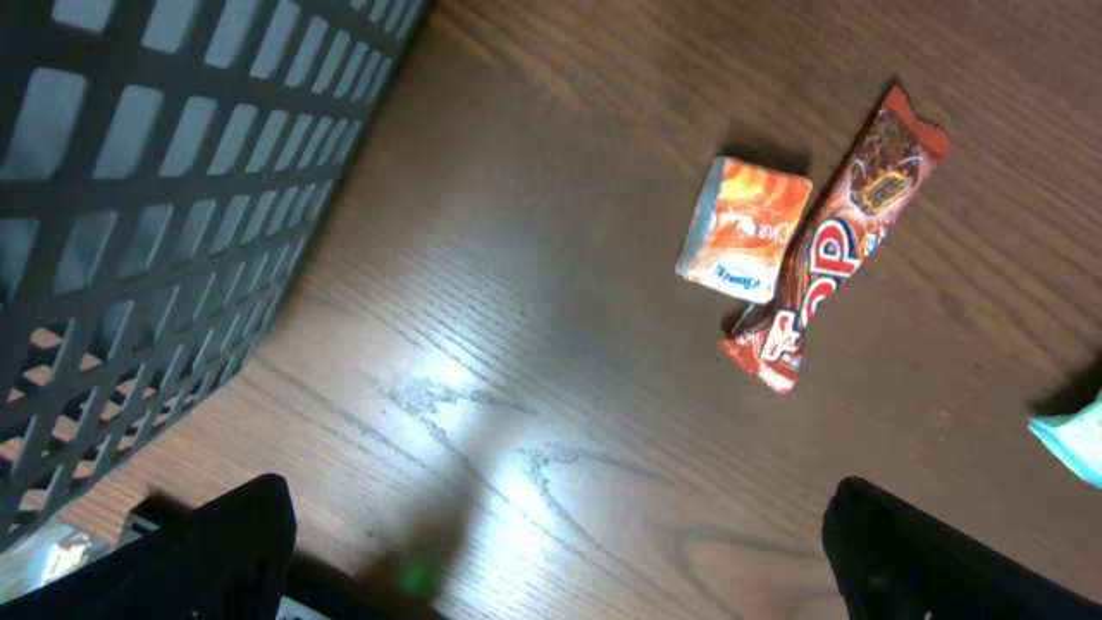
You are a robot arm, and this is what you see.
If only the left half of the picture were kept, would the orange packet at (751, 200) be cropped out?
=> Yes
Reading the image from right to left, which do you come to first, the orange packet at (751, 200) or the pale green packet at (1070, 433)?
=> The pale green packet
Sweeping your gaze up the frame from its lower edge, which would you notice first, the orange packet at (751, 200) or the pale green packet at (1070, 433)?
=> The pale green packet
